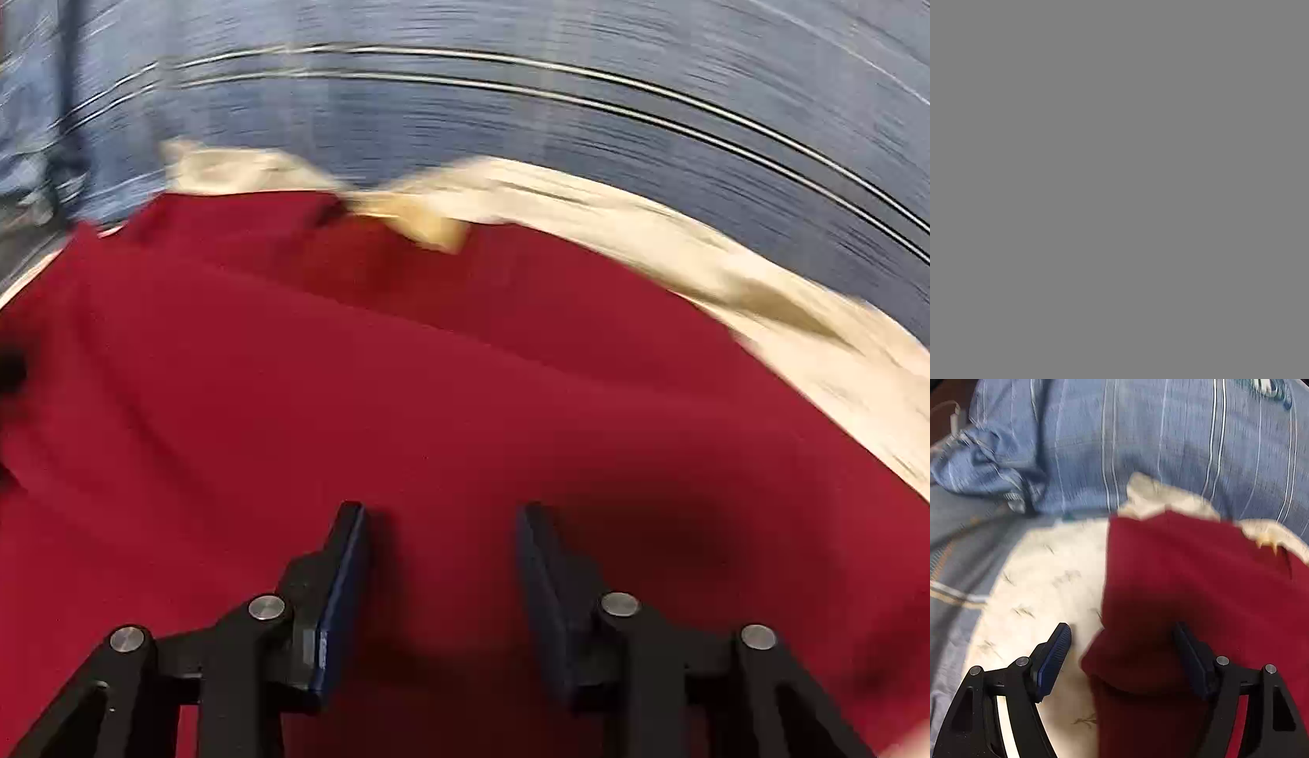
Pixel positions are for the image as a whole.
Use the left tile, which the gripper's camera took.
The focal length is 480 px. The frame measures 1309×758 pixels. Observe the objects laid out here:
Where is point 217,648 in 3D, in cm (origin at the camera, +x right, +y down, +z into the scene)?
(-3.9, 4.3, 6.1)

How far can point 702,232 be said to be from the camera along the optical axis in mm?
200

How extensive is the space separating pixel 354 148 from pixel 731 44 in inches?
7.77

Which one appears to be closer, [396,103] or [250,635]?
[250,635]

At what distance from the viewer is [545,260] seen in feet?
0.672

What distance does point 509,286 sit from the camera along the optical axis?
197 mm

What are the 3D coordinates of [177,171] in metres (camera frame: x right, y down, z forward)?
(-0.193, -0.143, 0.263)

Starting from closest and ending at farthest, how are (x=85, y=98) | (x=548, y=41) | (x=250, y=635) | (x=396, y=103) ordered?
(x=250, y=635)
(x=548, y=41)
(x=396, y=103)
(x=85, y=98)

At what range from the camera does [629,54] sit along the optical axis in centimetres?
17.1

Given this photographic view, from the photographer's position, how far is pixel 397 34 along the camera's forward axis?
0.192 metres

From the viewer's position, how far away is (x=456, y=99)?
0.202 m

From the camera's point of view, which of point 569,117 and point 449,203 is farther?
point 449,203

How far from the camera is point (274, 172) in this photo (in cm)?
24.7

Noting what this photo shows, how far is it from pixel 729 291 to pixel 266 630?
224 mm

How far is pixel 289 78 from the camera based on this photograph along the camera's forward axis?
8.41 inches

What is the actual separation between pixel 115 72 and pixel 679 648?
43.0cm

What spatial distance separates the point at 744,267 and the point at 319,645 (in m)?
0.228
